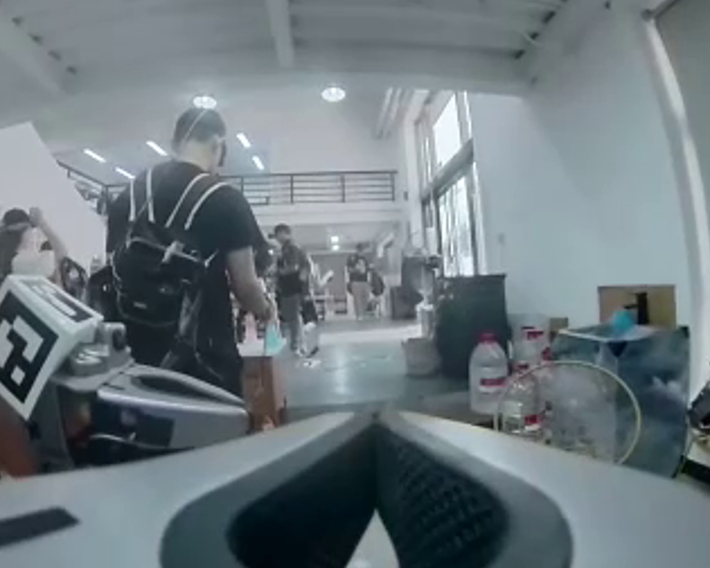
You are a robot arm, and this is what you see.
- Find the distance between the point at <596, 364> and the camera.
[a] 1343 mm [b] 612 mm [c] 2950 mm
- a
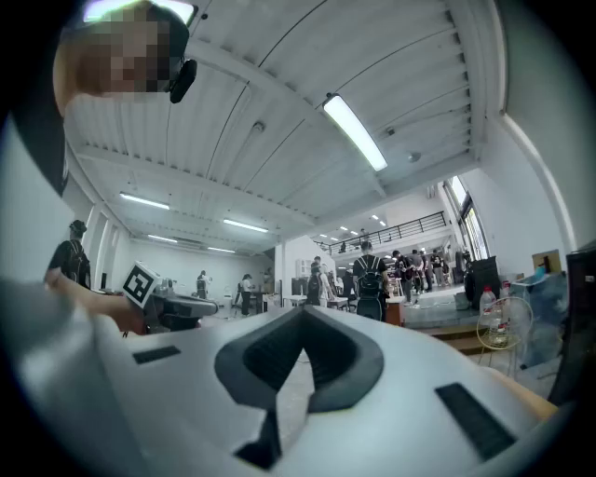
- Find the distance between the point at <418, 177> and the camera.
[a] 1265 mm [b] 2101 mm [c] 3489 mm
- b
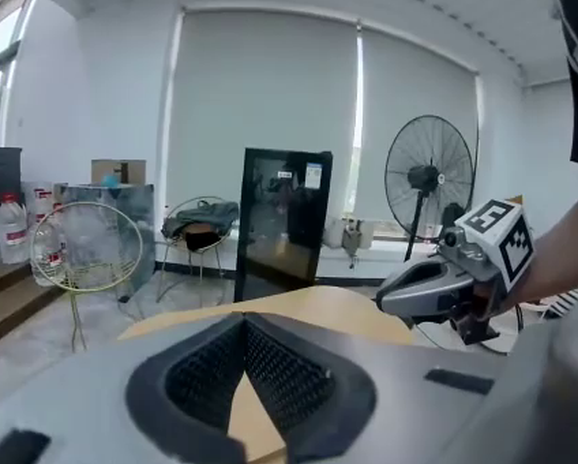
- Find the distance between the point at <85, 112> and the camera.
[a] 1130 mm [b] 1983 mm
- a
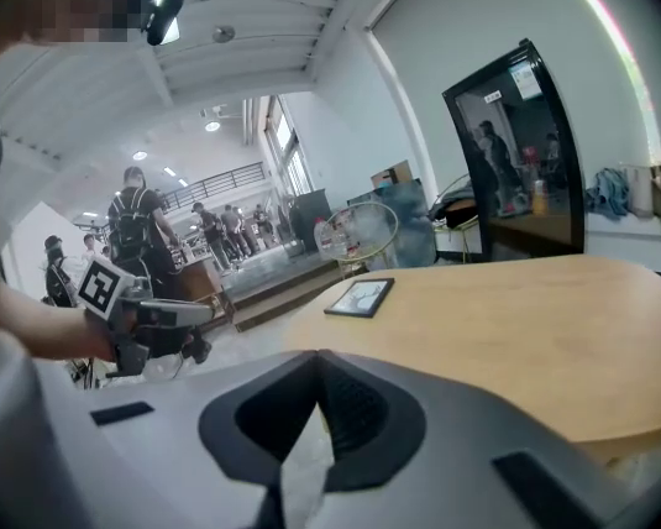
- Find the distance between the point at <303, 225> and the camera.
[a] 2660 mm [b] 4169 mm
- a
